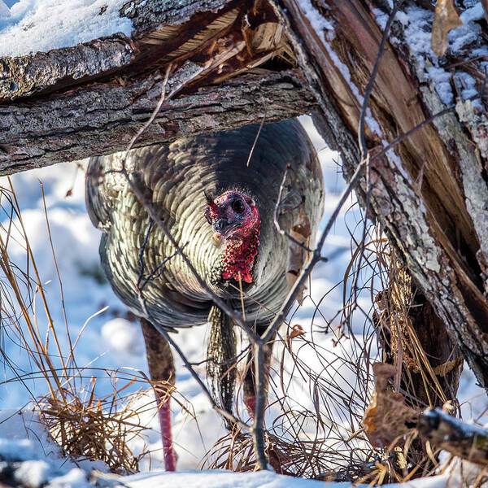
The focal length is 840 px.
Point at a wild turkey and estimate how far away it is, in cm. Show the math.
Pixel: (198, 225)
Edges: (167, 469), (242, 128)
Span in pixels = √((242 − 167)² + (469 − 128)²) = 349 px
True span ≈ 61.0 cm
Distance = focal length × true span ÷ span in pixels = 840 × 61.0 ÷ 349 = 146.8 cm
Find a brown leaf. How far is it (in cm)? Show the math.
Pixel: (297, 250)
Edges: (298, 302), (302, 209)
Span in pixels = √((302 − 298)² + (302 − 209)²) = 93 px
True span ≈ 12.1 cm
Distance = focal length × true span ÷ span in pixels = 840 × 12.1 ÷ 93 = 109.3 cm
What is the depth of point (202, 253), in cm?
137.6
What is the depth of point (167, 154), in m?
1.475
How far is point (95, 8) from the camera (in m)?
0.980
